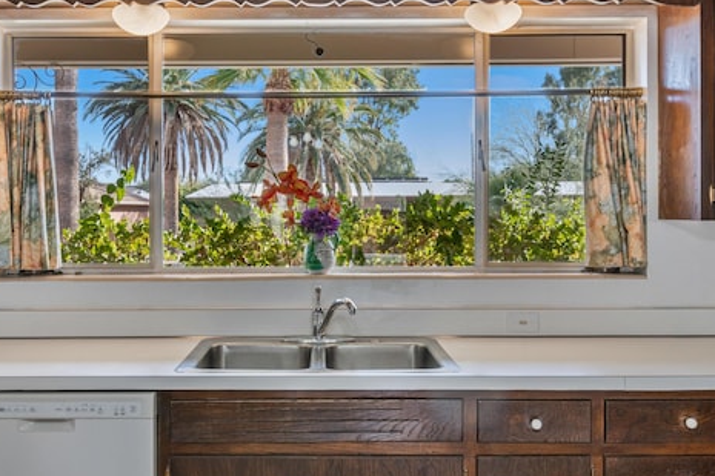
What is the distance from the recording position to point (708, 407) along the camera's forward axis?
6.96 feet

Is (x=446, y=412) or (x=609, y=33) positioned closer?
(x=446, y=412)

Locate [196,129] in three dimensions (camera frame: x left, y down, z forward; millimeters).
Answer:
(605, -406, 2826)

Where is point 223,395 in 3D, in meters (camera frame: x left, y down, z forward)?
(0.36, 0.43, 2.07)

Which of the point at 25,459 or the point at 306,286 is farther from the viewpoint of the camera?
the point at 306,286

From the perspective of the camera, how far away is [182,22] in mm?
2739

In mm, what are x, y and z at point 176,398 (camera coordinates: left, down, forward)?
(493, 435, 2069)

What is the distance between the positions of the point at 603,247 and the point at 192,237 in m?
1.48

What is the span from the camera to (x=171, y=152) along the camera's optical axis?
2823mm

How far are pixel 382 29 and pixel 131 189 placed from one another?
3.65ft

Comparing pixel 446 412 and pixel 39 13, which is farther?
pixel 39 13

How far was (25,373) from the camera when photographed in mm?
2059

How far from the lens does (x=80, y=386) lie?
2.05 metres

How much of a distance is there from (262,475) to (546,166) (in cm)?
154

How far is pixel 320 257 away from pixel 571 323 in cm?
91

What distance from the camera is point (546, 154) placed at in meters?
2.86

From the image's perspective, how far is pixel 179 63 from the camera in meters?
2.80

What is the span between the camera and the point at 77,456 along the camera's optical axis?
2.04 meters

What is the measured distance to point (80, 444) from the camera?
6.68ft

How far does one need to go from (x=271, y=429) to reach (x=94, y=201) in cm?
124

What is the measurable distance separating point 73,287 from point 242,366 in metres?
0.67
